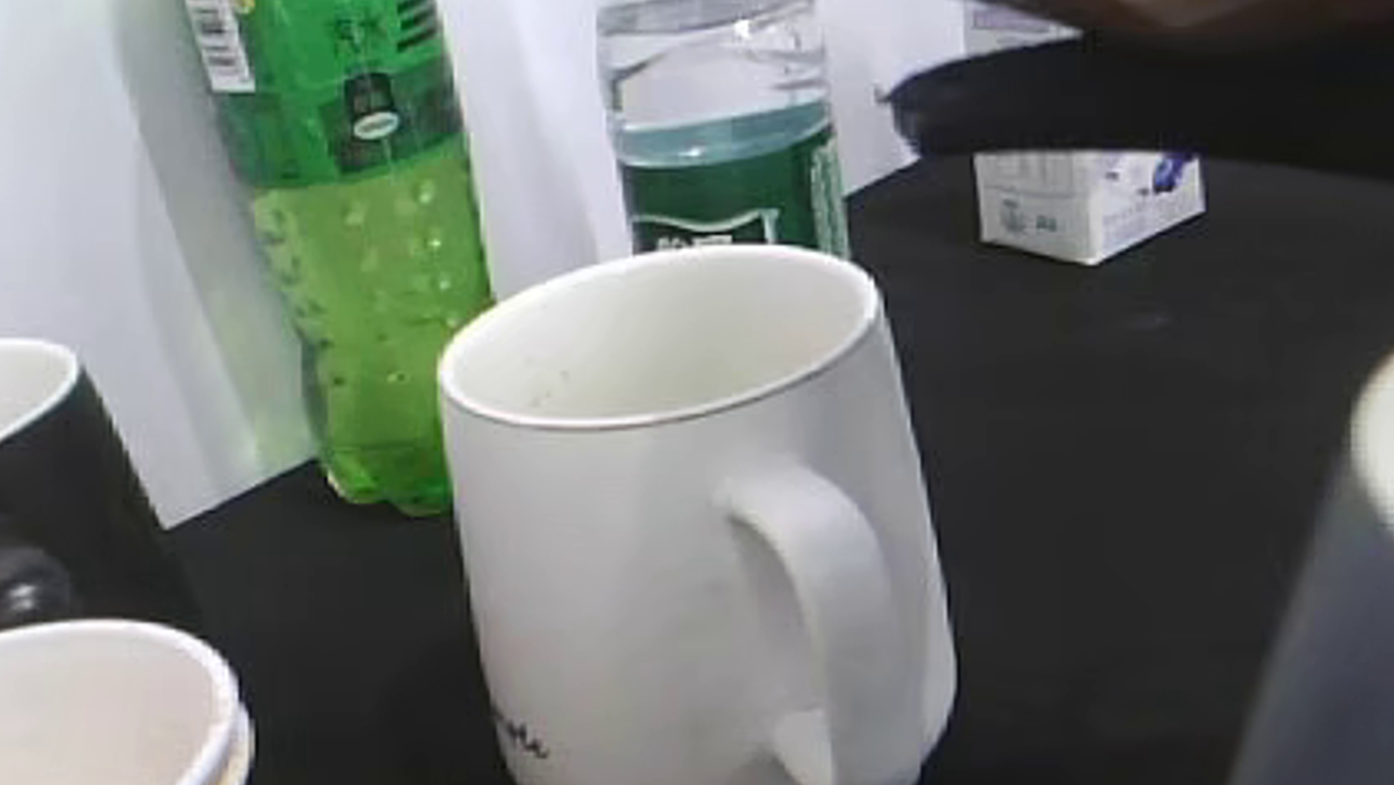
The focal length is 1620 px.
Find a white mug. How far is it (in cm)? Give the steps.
Pixel: (680, 594)
Endpoints: (471, 596), (927, 514)
Size in pixels = sqrt((927 - 471)^2 + (596 - 514)^2) = 463 px
True size: about 8.2 cm
Depth = focal length * true size / size in pixels = 1620 * 8.2 / 463 = 28.7 cm
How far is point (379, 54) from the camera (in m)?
0.39
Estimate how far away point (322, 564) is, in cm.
42.2
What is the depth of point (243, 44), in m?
0.39
